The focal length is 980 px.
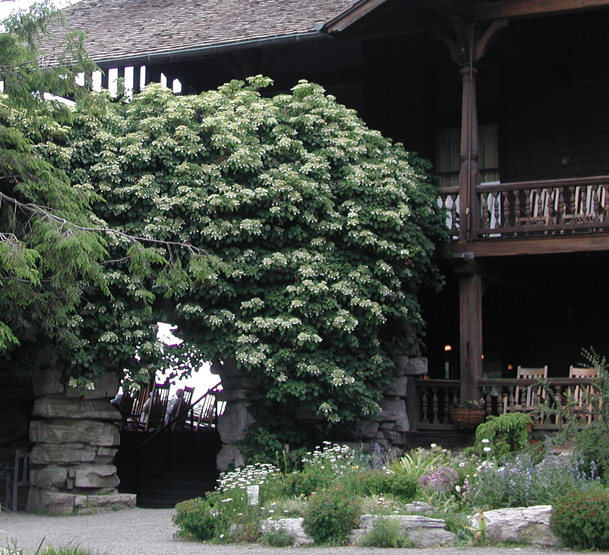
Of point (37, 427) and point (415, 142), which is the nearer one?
point (37, 427)

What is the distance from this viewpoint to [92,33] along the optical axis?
19344mm

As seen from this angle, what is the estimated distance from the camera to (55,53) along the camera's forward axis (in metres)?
14.0

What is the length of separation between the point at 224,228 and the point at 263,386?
237 centimetres

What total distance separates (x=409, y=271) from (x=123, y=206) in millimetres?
4272

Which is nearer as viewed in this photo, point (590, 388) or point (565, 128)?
point (590, 388)

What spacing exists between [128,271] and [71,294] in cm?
142

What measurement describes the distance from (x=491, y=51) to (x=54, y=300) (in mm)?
9227

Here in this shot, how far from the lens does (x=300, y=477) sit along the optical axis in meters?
11.2

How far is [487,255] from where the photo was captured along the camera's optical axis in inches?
593

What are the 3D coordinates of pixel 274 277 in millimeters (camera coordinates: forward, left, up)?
(14055, 422, -2)

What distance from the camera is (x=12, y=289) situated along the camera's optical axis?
472 inches

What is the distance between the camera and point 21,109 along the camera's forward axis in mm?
13172

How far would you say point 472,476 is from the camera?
36.3 ft

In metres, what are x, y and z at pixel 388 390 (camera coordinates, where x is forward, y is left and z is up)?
(15.20, -1.30, -1.75)

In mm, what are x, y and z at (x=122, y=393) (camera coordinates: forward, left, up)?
(20016, 3696, -2350)

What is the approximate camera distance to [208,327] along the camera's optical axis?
45.9 ft

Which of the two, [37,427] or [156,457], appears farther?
[156,457]

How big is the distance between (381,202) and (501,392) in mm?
3419

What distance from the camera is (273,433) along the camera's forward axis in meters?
14.1

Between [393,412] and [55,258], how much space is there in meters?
6.00
